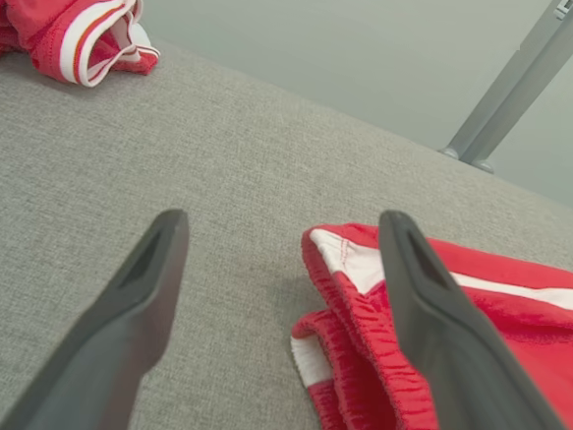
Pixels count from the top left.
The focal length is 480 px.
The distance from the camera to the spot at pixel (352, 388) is 17.7 cm.
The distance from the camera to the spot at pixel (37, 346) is 16.8 cm.
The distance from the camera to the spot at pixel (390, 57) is 66.3 cm.
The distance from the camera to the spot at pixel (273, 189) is 28.0 cm.
